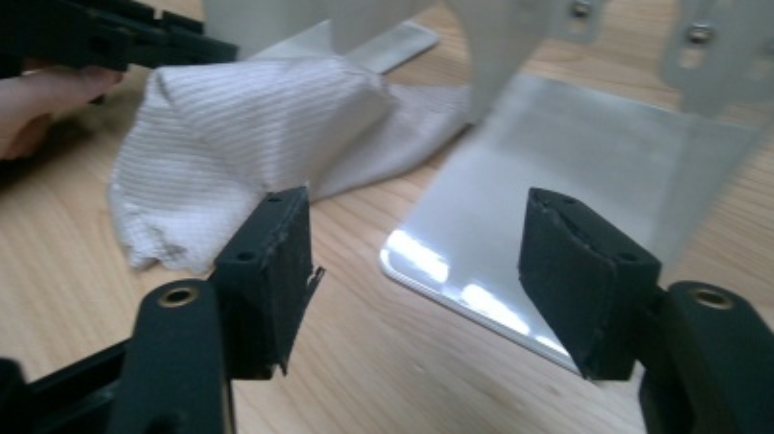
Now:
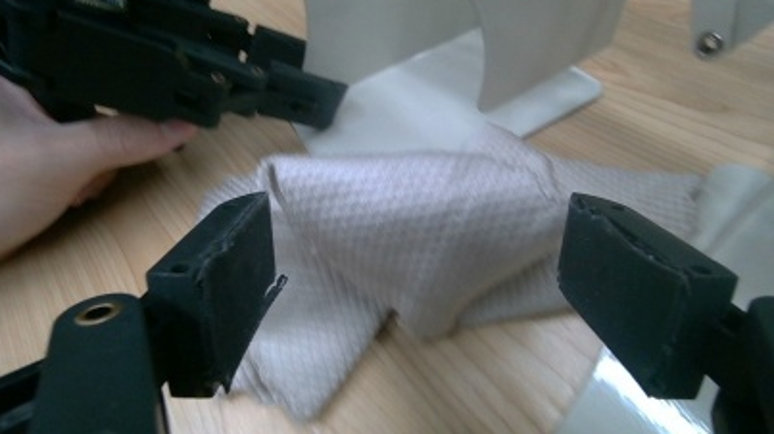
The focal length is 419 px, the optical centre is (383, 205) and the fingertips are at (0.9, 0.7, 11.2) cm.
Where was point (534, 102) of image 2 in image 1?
[387, 51]
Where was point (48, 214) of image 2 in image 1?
out of view
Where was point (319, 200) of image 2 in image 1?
[195, 93]
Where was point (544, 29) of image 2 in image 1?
out of view
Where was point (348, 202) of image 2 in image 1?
[215, 92]
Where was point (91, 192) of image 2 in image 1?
[24, 148]
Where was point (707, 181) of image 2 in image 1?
[505, 87]
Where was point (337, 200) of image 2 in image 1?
[207, 92]
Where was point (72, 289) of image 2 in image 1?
[17, 236]
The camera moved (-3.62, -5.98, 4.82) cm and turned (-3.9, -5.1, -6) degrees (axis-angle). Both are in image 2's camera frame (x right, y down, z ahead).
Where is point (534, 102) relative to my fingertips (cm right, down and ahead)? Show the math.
Same point in image 1: (387, 51)
Lens distortion: small
Without the rotation = (387, 51) rotated by (3.9, 5.1, 6) degrees = (443, 20)
Shift in x = 443 - 534 = -91 px
Pixels from centre = 443 - 383 = 60 px
Depth = (focal length · move right - pixels from centre · move ahead) / shift = (419 · (-3.62) - 60 · 4.82) / (-91) = (-1516.78 - 289.2) / (-91) = -1805.98 / (-91) = 19.8 cm
Right of the camera = (x - centre x) · depth / focal length = (534 - 383) · 19.8 / 419 = 7.1 cm
Down from the camera = (y - centre y) · depth / focal length = (102 - 205) · 19.8 / 419 = -4.9 cm
From the fingertips = (right, down, depth) - fingertips = (7.1, -4.9, 19.8) - (0.9, 0.7, 11.2) = (6.2, -5.6, 8.6) cm
If I closed now, would that point be between the fingertips? no
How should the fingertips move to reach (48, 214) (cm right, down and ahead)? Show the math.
Same point in image 1: out of view, so can't triangulate
Depth ≈ 17.6 cm
Right of the camera = (x - centre x) · depth / focal length = (48 - 383) · 17.6 / 419 = -14.1 cm
Down from the camera = (y - centre y) · depth / focal length = (214 - 205) · 17.6 / 419 = 0.4 cm
From the fingertips = (right, down, depth) - fingertips = (-14.1, 0.4, 17.6) - (0.9, 0.7, 11.2) = (-15.0, -0.3, 6.4) cm
If I closed now, would that point be between the fingertips? no
